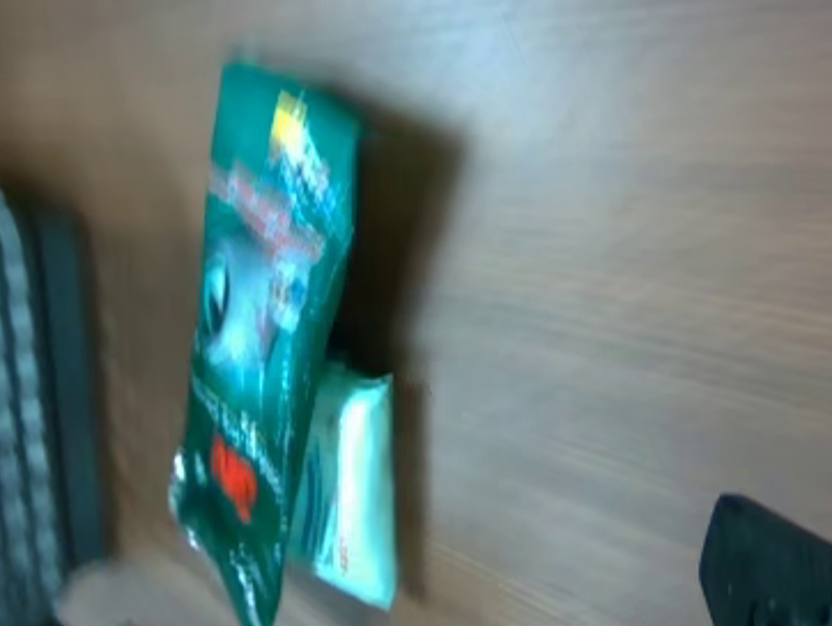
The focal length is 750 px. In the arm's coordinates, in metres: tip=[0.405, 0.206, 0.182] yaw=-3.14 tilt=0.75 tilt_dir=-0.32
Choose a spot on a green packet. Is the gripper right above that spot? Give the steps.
Green packet: at (283, 180)
Going straight down, the gripper lands at: (761, 267)
Offset right in the picture ≈ -0.185 m
Offset up in the picture ≈ 0.016 m
Picture right, in the arm's axes = (cos(yaw), sin(yaw)) = (cos(-3.14), sin(-3.14)) = (-1.000, -0.002)
Picture up, in the arm's axes = (-sin(yaw), cos(yaw)) = (0.002, -1.000)
Move = offset right · picture right + offset up · picture up = -0.185 · (-1.000, -0.002) + 0.016 · (0.002, -1.000) = (0.185, -0.016) m
Goal = tip + move = (0.405, 0.206) + (0.185, -0.016) = (0.590, 0.190) m
Distance to move = √(0.185² + (-0.016)²) = 0.186 m
Lined up (within 0.02 m)? 0.186 ≥ 0.02, so no
